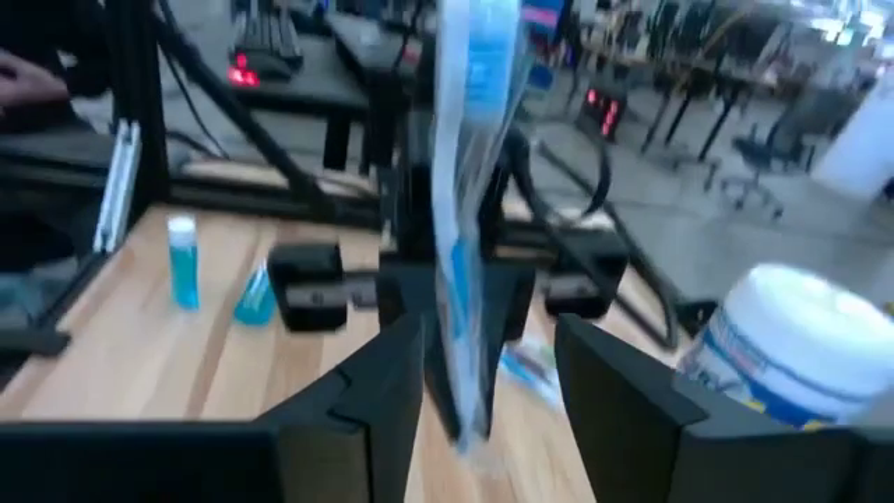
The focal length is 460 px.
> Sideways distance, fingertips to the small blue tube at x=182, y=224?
left 260 mm
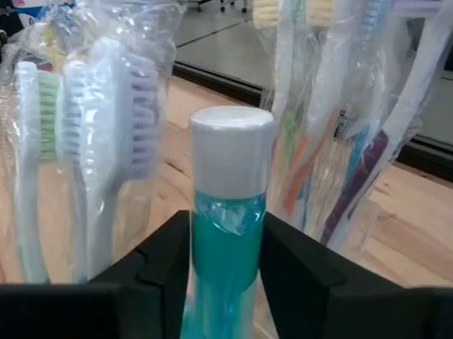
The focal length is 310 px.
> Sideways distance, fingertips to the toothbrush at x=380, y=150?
right 55 mm
